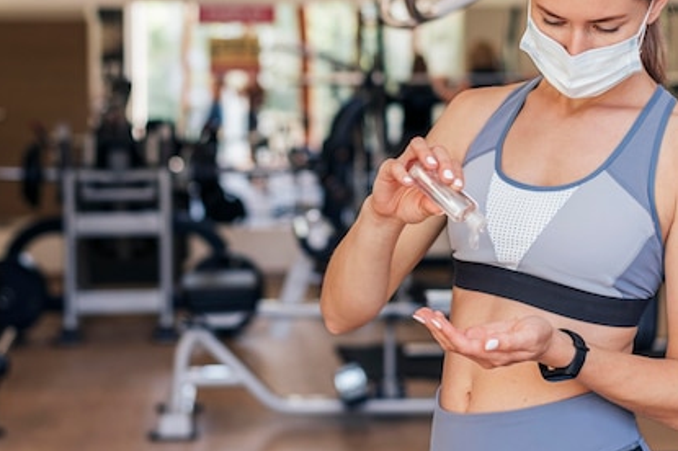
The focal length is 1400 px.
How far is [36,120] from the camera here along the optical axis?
987 cm

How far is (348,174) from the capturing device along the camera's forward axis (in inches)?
282

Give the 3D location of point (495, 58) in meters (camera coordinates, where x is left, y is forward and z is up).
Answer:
(-1.08, 9.61, 1.15)

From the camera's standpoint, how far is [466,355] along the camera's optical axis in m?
1.26

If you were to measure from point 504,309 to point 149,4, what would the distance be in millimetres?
8330

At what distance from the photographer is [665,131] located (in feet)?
4.68

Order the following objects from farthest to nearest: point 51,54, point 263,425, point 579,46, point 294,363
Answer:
point 51,54
point 294,363
point 263,425
point 579,46

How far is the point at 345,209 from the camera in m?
6.95

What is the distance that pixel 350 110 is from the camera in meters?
7.16

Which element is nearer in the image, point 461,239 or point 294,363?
point 461,239

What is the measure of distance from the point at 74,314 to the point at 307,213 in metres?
1.31

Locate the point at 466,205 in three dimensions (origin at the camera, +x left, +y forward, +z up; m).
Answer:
(-0.12, 1.36, 0.02)

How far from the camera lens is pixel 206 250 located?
9693 mm

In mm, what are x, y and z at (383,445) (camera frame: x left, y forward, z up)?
(-157, 5001, -781)

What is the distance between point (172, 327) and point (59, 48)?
3.14 m

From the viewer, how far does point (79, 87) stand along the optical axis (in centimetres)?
979

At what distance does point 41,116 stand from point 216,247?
2857 millimetres

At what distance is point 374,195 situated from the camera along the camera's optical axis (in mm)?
1442

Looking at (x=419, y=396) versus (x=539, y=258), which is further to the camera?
(x=419, y=396)

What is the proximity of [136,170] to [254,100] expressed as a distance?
121 centimetres

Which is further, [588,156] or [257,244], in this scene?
[257,244]

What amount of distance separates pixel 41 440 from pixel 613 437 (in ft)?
12.9

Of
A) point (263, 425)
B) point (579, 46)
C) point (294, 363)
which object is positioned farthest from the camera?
point (294, 363)
